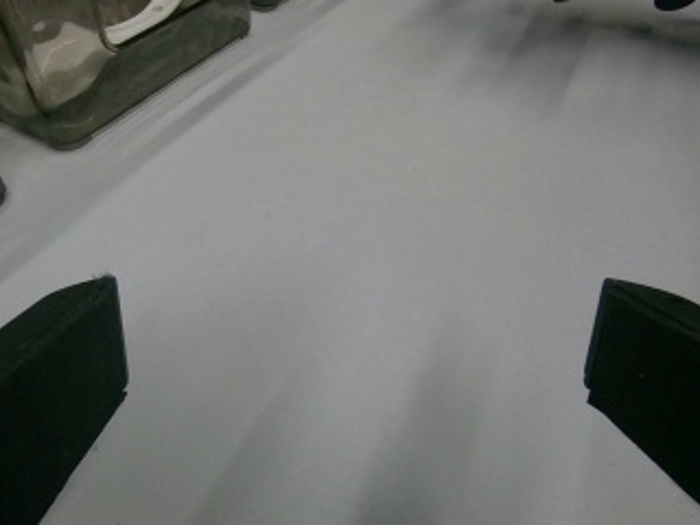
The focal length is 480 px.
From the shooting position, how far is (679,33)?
1.193ft

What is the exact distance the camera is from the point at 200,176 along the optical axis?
0.655 ft

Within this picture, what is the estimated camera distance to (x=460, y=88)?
0.273m

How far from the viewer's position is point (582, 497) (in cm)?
13.7

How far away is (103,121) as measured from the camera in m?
0.206

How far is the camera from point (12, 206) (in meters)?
0.174

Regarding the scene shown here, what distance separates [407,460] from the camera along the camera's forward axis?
0.447 feet

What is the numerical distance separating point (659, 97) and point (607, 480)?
0.251 meters

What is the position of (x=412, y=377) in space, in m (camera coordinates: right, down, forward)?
(0.020, 0.037, 0.153)

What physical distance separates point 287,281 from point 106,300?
0.099 meters

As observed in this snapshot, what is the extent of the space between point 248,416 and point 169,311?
46mm

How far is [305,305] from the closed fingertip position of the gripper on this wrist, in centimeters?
5.4

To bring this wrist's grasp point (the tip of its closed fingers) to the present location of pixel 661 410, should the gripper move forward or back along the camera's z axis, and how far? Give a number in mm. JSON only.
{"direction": "back", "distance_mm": 37}

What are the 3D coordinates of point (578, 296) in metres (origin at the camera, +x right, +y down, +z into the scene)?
(0.086, 0.013, 0.185)

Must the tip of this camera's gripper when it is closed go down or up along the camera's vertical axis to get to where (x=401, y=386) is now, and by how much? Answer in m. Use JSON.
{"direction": "down", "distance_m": 0.031}

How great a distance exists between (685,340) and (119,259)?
0.163m

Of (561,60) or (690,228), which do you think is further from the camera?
(561,60)

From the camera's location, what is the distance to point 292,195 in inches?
7.85

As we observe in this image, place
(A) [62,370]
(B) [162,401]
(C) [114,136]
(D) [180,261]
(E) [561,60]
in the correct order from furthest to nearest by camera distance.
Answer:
(E) [561,60], (C) [114,136], (D) [180,261], (B) [162,401], (A) [62,370]

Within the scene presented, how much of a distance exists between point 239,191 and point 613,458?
0.160m

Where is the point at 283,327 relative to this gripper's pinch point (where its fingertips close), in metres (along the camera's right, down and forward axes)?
(-0.023, 0.014, 0.044)

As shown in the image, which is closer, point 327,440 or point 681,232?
point 327,440

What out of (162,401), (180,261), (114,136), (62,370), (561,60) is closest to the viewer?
(62,370)

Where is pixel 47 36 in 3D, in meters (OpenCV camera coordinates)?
(-0.112, -0.084, 0.166)

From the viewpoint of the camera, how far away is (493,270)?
0.188 metres

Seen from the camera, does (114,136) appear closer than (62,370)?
No

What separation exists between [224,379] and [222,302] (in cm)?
2.9
